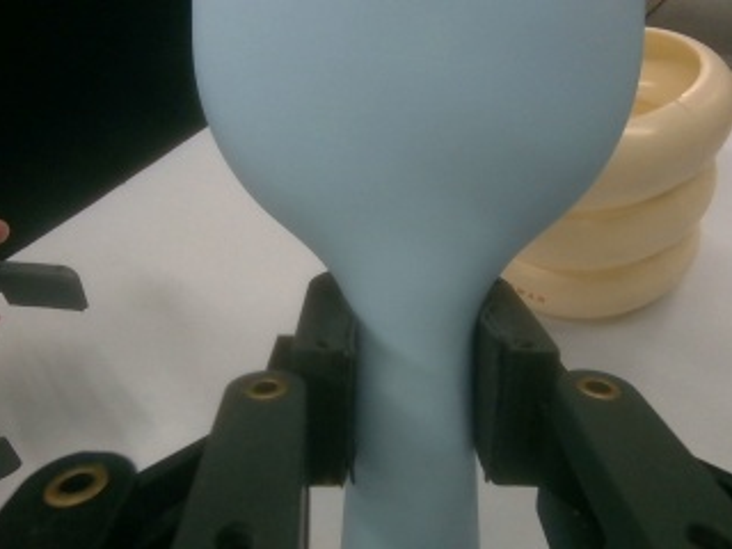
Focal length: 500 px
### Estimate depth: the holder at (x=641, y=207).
18.5 centimetres.

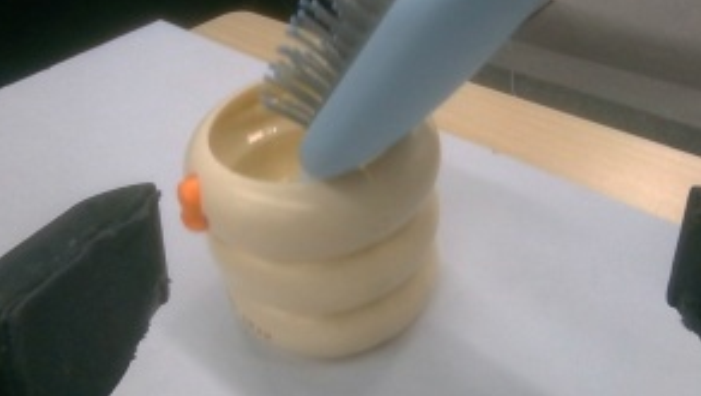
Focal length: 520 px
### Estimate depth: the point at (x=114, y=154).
37.4 centimetres.

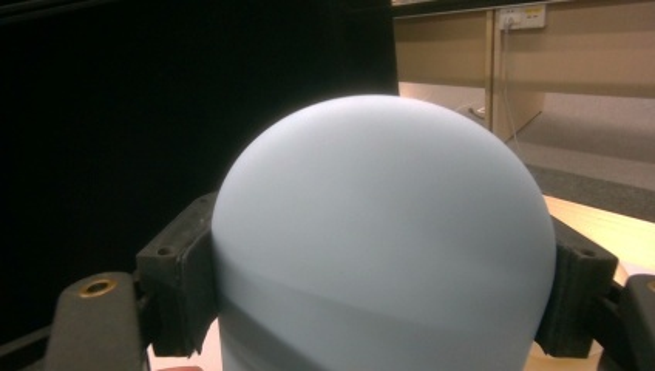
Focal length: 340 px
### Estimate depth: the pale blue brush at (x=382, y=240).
6.7 centimetres.

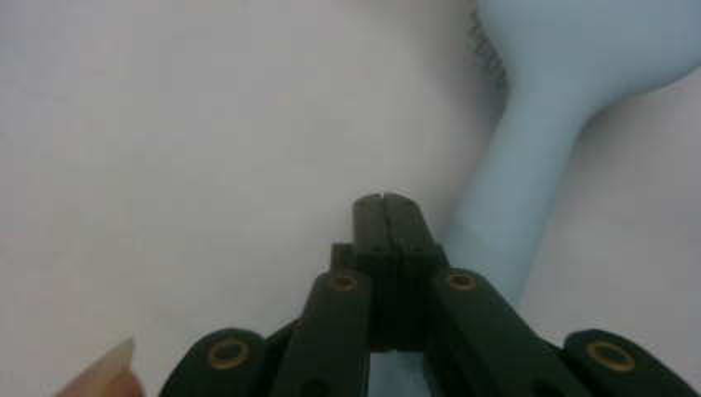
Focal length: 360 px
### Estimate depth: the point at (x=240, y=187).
13.5 centimetres.

